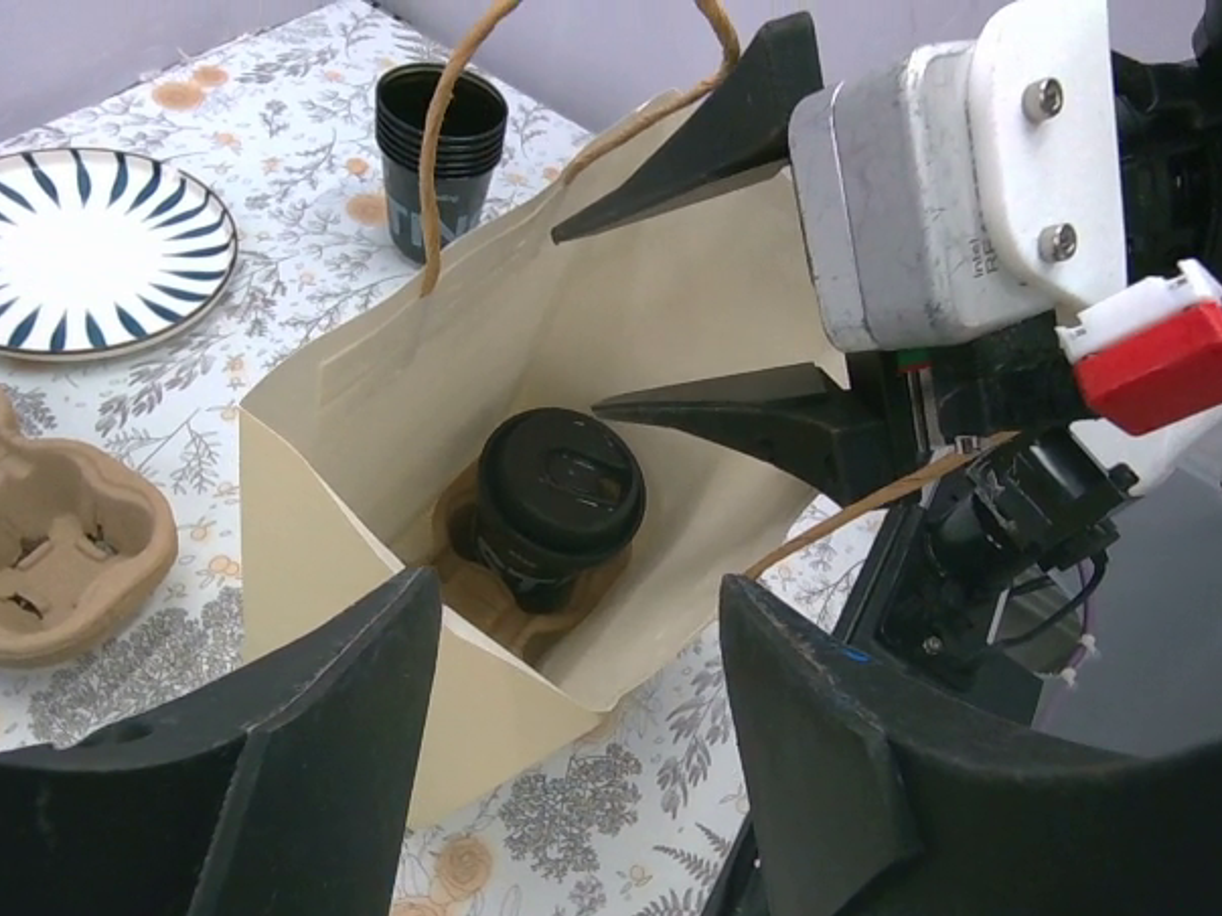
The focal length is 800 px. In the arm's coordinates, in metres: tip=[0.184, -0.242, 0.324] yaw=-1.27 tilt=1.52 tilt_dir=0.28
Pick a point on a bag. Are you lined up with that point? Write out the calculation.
Bag: at (525, 319)
Where the gripper would land if it went straight down: (435, 889)
Error right in the picture ≈ 0.003 m
Error up in the picture ≈ 0.221 m
Picture right, in the arm's axes = (cos(yaw), sin(yaw)) = (cos(-1.27), sin(-1.27)) = (0.296, -0.955)
Picture up, in the arm's axes = (-sin(yaw), cos(yaw)) = (0.955, 0.296)
Move = error right × picture right + error up × picture up = 0.003 × (0.296, -0.955) + 0.221 × (0.955, 0.296) = (0.212, 0.063) m
Goal = tip + move = (0.184, -0.242) + (0.212, 0.063) = (0.396, -0.179) m
Distance to move = √(0.212² + 0.063²) = 0.221 m
Lined up (within 0.02 m)? 0.221 ≥ 0.02, so no
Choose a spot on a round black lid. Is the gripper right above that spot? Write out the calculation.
Round black lid: at (562, 477)
Where the gripper would land if it went straight down: (435, 889)
Error right in the picture ≈ 0.033 m
Error up in the picture ≈ 0.168 m
Picture right, in the arm's axes = (cos(yaw), sin(yaw)) = (cos(-1.27), sin(-1.27)) = (0.296, -0.955)
Picture up, in the arm's axes = (-sin(yaw), cos(yaw)) = (0.955, 0.296)
Move = error right × picture right + error up × picture up = 0.033 × (0.296, -0.955) + 0.168 × (0.955, 0.296) = (0.170, 0.018) m
Goal = tip + move = (0.184, -0.242) + (0.170, 0.018) = (0.354, -0.224) m
Distance to move = √(0.170² + 0.018²) = 0.171 m
Lined up (within 0.02 m)? 0.171 ≥ 0.02, so no
